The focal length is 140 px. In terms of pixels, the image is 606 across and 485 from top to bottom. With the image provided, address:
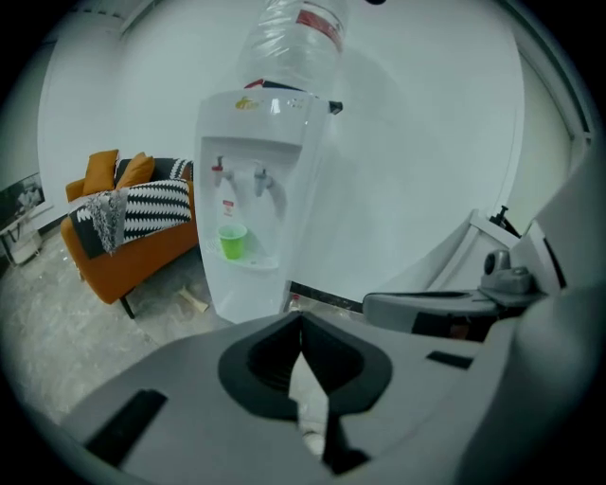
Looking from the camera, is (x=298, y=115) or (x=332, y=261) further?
(x=332, y=261)

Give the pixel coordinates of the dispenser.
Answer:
(254,190)

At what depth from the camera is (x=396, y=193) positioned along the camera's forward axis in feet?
1.612

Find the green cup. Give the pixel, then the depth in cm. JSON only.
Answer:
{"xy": [232, 242], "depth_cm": 31.6}

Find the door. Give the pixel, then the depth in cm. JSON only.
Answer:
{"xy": [239, 293], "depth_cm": 46.9}

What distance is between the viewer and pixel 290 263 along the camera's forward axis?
38.1 cm

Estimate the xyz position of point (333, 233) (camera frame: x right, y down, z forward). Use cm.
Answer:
(14.8, -3.6, 62.6)

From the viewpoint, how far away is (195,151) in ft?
0.878

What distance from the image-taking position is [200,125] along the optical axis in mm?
234

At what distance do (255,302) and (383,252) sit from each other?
59.1 cm

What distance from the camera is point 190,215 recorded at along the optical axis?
2.015 ft

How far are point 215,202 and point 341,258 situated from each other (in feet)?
1.868

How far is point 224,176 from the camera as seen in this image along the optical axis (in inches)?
12.20

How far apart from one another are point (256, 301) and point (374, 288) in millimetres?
612

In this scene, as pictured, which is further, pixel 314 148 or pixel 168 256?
pixel 168 256

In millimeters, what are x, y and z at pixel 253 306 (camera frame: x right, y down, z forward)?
(-175, 240, 487)

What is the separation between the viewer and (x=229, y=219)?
0.370 metres

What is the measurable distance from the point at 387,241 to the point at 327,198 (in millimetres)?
333

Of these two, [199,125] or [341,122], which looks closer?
[199,125]

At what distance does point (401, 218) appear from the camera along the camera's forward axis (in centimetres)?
52.7
